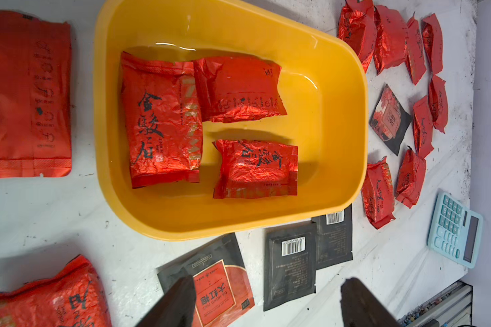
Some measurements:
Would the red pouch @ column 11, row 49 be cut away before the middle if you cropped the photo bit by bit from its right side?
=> no
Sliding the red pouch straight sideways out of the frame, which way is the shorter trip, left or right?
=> left
